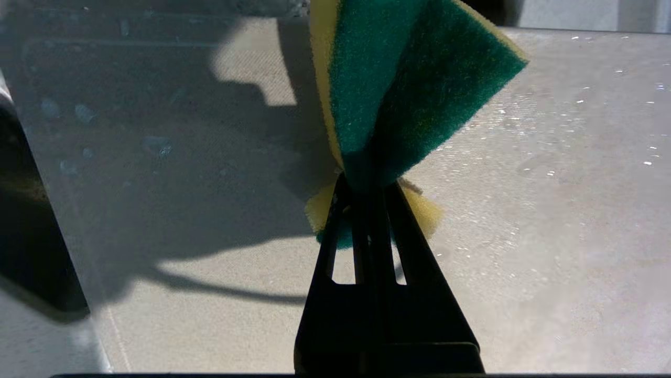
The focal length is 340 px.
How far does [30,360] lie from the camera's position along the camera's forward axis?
0.880 ft
